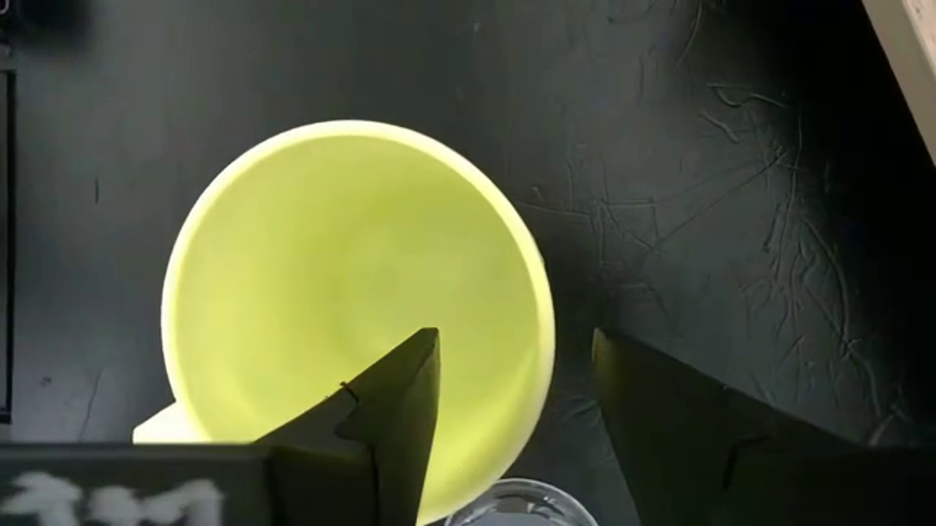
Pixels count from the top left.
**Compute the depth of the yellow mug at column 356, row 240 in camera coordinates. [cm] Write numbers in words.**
fifteen centimetres

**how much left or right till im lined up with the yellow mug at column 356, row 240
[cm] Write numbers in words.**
left five centimetres

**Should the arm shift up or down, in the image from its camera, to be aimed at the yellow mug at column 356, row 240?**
up

